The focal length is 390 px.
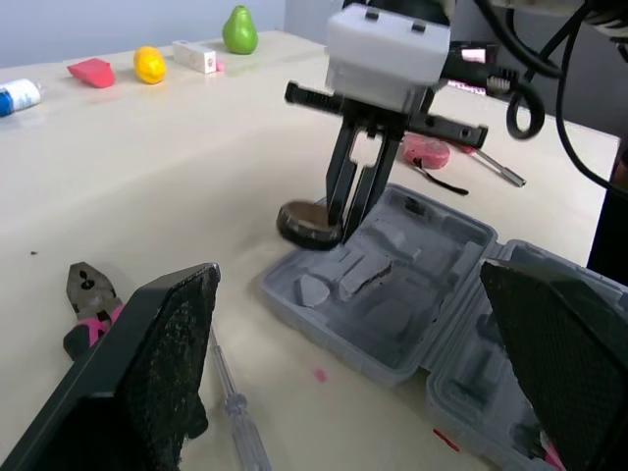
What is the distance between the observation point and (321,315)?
251 mm

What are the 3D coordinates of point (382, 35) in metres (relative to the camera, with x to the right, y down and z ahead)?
(0.022, -0.068, 0.133)

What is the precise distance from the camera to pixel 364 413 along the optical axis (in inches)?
8.33

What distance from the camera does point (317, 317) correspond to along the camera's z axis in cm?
24.9

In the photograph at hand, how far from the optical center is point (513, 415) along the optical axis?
21.2 centimetres

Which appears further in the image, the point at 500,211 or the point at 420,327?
the point at 500,211

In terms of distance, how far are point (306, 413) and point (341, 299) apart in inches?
3.15

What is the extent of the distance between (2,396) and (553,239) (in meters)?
0.431

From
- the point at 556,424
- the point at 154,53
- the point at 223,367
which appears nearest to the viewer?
the point at 556,424

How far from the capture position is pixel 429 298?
0.905ft

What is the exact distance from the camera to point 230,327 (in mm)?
247

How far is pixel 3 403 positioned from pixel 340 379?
175 mm

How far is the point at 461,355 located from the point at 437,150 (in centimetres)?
29.6

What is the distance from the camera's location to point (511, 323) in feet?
0.290

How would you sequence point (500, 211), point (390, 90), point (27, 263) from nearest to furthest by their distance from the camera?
point (390, 90) < point (27, 263) < point (500, 211)

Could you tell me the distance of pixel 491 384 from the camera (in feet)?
0.740

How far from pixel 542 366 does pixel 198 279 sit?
7.4 centimetres

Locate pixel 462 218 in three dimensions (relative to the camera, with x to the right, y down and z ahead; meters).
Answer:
(0.133, -0.014, 0.357)

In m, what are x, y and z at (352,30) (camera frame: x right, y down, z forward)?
(0.012, -0.070, 0.133)

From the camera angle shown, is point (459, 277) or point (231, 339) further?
point (459, 277)

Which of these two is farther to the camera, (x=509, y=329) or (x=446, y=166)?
(x=446, y=166)

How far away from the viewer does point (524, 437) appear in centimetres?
20.2

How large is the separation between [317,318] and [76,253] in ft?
0.614
